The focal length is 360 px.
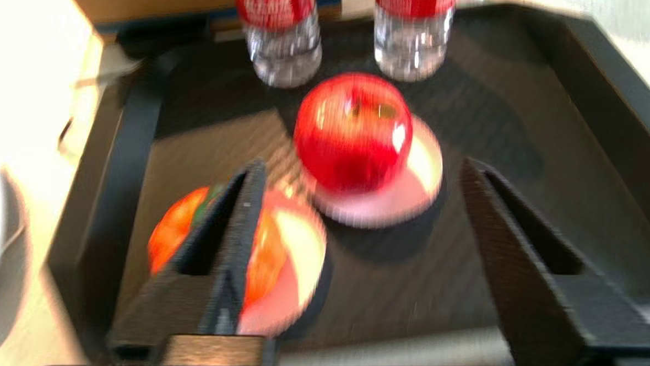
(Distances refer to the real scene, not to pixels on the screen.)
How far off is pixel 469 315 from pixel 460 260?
3.5 cm

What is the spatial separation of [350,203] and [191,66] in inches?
9.48

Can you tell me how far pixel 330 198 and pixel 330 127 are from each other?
0.195 feet

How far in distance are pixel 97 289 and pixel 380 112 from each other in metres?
0.224

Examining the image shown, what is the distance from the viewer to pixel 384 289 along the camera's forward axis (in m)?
0.233

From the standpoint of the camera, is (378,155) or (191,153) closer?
(378,155)

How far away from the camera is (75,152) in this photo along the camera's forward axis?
327 millimetres

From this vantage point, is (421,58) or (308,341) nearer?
(308,341)

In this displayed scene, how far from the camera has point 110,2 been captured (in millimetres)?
371

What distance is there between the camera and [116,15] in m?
0.382

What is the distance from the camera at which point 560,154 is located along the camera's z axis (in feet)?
0.899

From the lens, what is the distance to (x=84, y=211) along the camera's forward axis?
260 millimetres

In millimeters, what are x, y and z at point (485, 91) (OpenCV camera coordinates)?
(144, -82, 314)

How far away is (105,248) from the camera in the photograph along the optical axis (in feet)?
0.851

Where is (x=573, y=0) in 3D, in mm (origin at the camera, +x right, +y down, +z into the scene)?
(259, -190, 358)

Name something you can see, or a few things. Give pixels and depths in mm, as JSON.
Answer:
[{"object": "black tray", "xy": [587, 118], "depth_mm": 285}]

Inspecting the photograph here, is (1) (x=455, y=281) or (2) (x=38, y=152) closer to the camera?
(1) (x=455, y=281)

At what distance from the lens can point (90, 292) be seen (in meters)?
0.241
